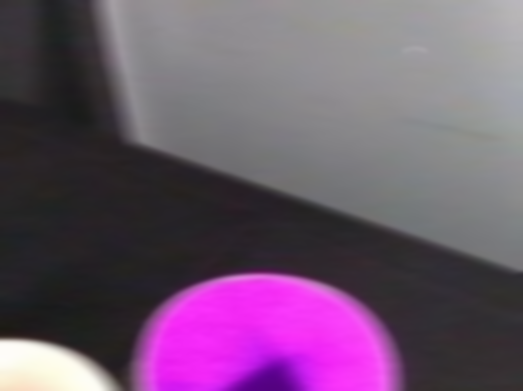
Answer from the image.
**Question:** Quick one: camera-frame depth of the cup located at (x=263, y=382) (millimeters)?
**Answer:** Roughly 169 mm.

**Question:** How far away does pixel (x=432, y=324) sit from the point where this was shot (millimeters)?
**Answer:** Somewhere near 433 mm.

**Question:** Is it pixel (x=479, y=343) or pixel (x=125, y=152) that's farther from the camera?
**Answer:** Pixel (x=125, y=152) is more distant.

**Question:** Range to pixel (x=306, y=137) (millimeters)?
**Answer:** The depth is 894 mm.

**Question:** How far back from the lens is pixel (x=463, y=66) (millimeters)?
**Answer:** I'd estimate 733 mm.

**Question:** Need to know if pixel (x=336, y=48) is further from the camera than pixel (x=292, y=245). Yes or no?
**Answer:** Yes

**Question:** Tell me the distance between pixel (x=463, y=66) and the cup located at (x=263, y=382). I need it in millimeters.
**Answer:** Roughly 637 mm.

